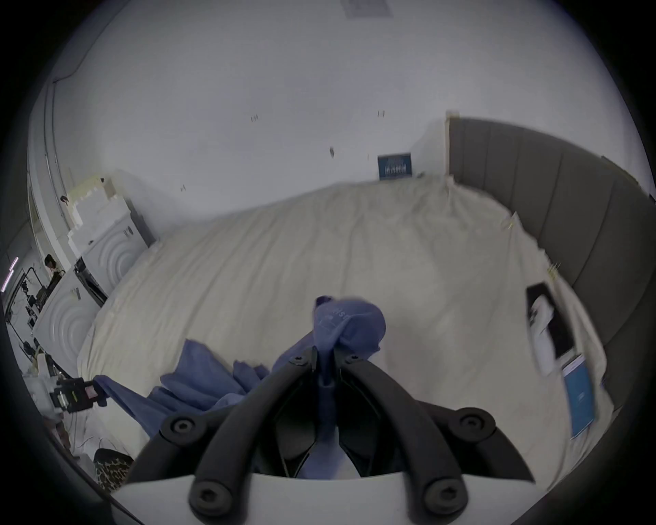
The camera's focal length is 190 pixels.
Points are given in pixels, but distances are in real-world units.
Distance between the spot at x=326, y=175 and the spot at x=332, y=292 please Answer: Somewhere around 0.761 meters.
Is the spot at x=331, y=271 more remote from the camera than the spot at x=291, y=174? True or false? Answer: False.
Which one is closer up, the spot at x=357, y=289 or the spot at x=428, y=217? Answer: The spot at x=357, y=289 is closer to the camera.
